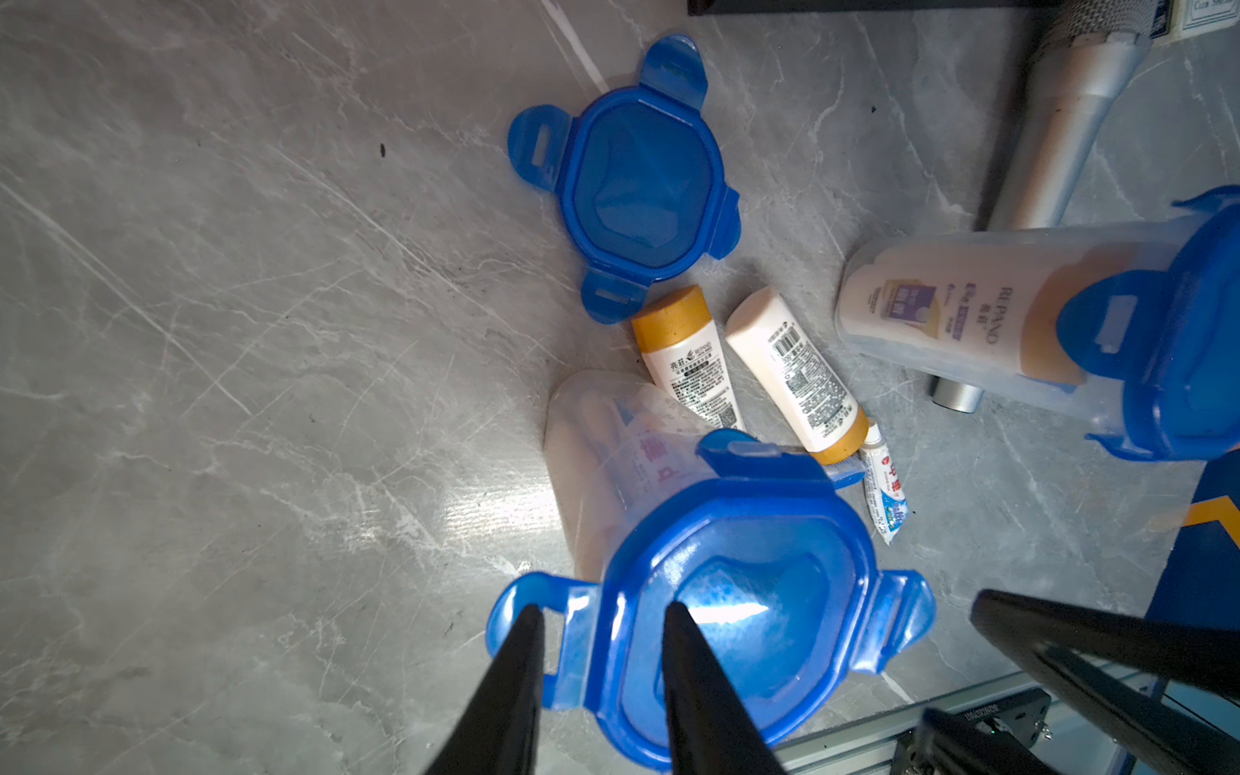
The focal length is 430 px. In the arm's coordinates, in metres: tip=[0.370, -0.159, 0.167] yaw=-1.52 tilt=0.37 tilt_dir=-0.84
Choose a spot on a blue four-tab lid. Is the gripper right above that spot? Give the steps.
Blue four-tab lid: at (739, 604)
Where the gripper would land: (599, 606)
Offset right in the picture ≈ 0.037 m
Offset up in the picture ≈ -0.007 m
Picture right, in the arm's axes = (cos(yaw), sin(yaw)) = (cos(-1.52), sin(-1.52)) = (0.051, -0.999)
Picture up, in the arm's axes = (-sin(yaw), cos(yaw)) = (0.999, 0.051)
Move = offset right × picture right + offset up × picture up = 0.037 × (0.051, -0.999) + (-0.007) × (0.999, 0.051) = (-0.005, -0.037) m
New position = tip + move = (0.370, -0.159) + (-0.005, -0.037) = (0.365, -0.196) m
Distance to move = √((-0.005)² + (-0.037)²) = 0.037 m
Lined up (within 0.02 m)? 0.037 ≥ 0.02, so no
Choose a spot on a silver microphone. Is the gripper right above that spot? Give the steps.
Silver microphone: at (1067, 120)
Where the gripper would land: (599, 606)
Offset right in the picture ≈ 0.311 m
Offset up in the picture ≈ 0.147 m
Picture right, in the arm's axes = (cos(yaw), sin(yaw)) = (cos(-1.52), sin(-1.52)) = (0.051, -0.999)
Picture up, in the arm's axes = (-sin(yaw), cos(yaw)) = (0.999, 0.051)
Move = offset right × picture right + offset up × picture up = 0.311 × (0.051, -0.999) + 0.147 × (0.999, 0.051) = (0.163, -0.303) m
New position = tip + move = (0.370, -0.159) + (0.163, -0.303) = (0.533, -0.462) m
Distance to move = √(0.163² + (-0.303)²) = 0.344 m
Lined up (within 0.02 m)? 0.344 ≥ 0.02, so no
